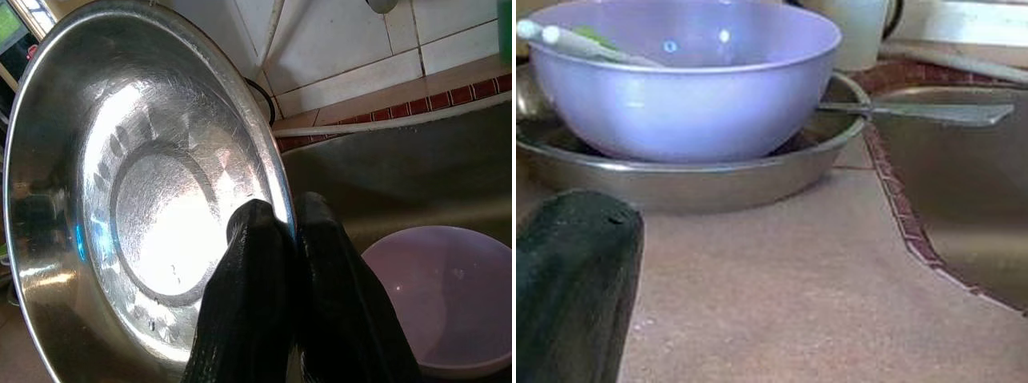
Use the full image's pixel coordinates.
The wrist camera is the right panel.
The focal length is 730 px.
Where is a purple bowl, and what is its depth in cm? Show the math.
Pixel: (683, 75)
Edge pixels: (533, 78), (830, 78)
Size in pixels = 830 - 533 = 297 px
Actual size: about 12.5 cm
Distance = focal length * actual size / size in pixels = 730 * 12.5 / 297 = 30.7 cm
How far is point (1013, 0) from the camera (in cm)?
59.4
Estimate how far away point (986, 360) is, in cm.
23.7
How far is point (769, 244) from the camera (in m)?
0.295
